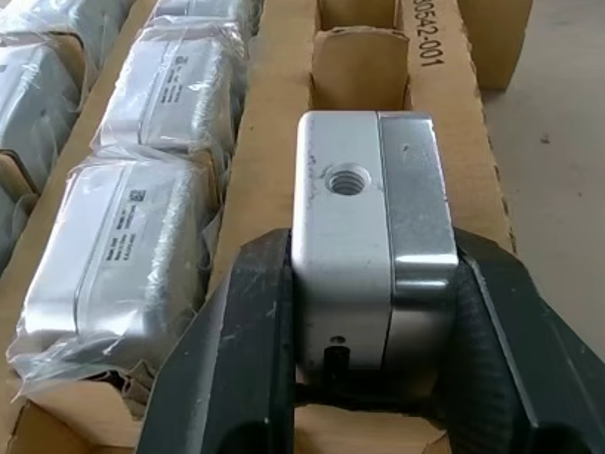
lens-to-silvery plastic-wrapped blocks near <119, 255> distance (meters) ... 0.106
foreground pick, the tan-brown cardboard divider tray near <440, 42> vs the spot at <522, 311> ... spot at <522, 311>
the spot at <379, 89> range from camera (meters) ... 0.160
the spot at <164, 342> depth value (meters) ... 0.099
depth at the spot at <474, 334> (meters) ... 0.070
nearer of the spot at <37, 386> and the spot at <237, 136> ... spot at <37, 386>
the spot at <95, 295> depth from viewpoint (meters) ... 0.101
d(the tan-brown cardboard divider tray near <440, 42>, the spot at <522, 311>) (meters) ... 0.112
